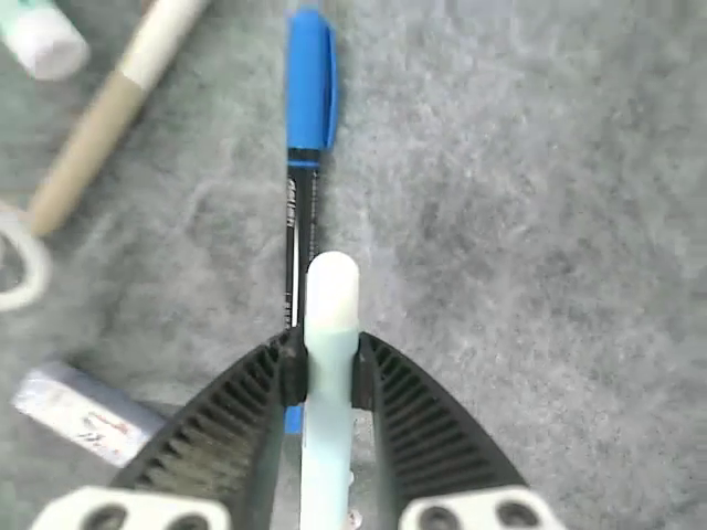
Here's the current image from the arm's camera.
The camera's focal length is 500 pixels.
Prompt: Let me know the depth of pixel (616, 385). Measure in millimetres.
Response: about 184 millimetres

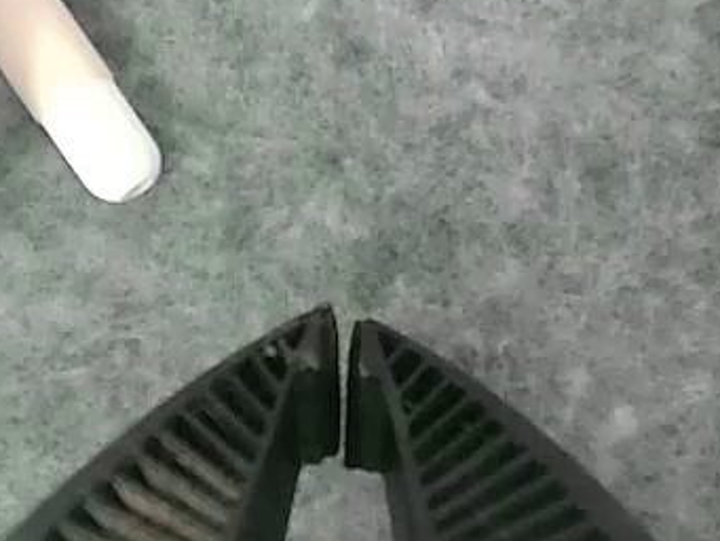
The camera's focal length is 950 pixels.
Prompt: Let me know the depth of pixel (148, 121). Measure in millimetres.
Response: about 147 millimetres

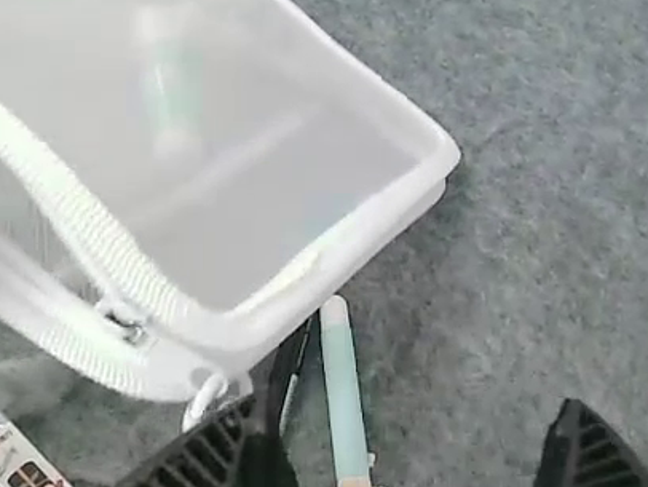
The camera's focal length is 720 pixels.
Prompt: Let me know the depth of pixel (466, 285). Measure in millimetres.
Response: about 290 millimetres

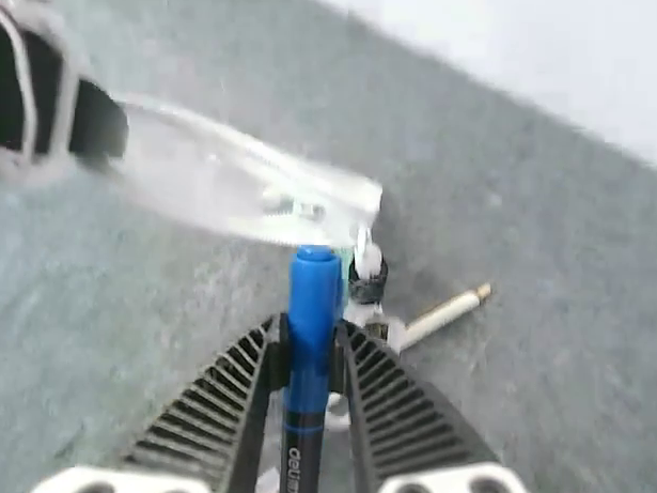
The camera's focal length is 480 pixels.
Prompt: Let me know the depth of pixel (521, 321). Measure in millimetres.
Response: about 310 millimetres

